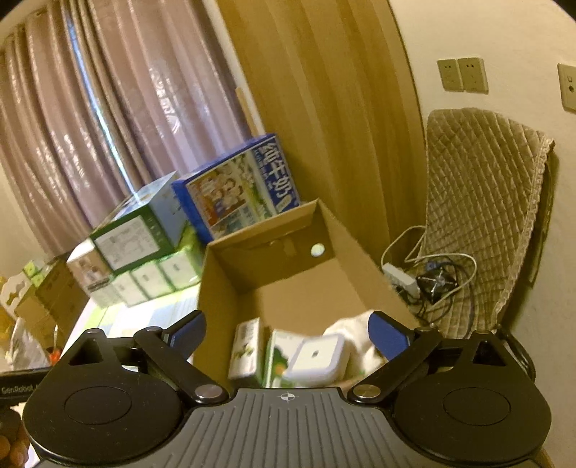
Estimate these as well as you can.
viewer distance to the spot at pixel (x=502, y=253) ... 19.0 inches
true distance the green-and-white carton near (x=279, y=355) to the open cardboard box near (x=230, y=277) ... 8.7 inches
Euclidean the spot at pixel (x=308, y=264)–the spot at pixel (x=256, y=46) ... 22.8 inches
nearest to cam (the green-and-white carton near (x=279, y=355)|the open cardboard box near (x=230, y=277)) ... the green-and-white carton
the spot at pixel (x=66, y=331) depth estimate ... 39.7 inches
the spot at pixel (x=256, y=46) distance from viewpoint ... 22.1 inches
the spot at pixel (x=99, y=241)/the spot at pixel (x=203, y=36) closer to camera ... the spot at pixel (x=99, y=241)
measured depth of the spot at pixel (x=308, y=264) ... 20.4 inches
